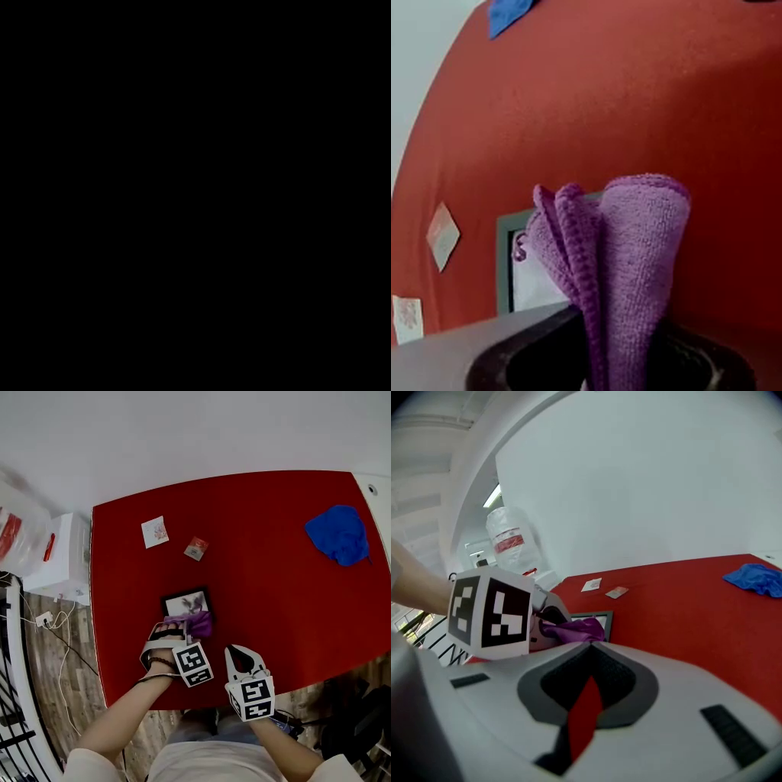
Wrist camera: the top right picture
When you look at this picture and think about how far things are from the camera, which would you say is nearer, the spot at (564, 70) or the folded cloth at pixel (624, 259)?
=> folded cloth at pixel (624, 259)
How far is it from the spot at (562, 178) over to the folded cloth at pixel (624, 259) (cm)? Digits only.
=> 12.0
Check whether the spot at (654, 186) lies at a greater depth than the spot at (522, 282). Reply YES or NO.
=> NO.
